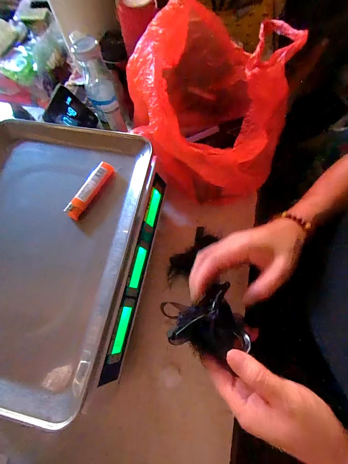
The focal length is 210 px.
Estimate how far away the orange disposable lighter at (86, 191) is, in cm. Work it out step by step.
Opposite edges: (109, 164), (69, 216)
True span ≈ 8.3 cm
Span in pixels = √((109 − 69)² + (216 − 164)²) = 66 px
Depth = focal length × true span ÷ span in pixels = 210 × 8.3 ÷ 66 = 26.4 cm
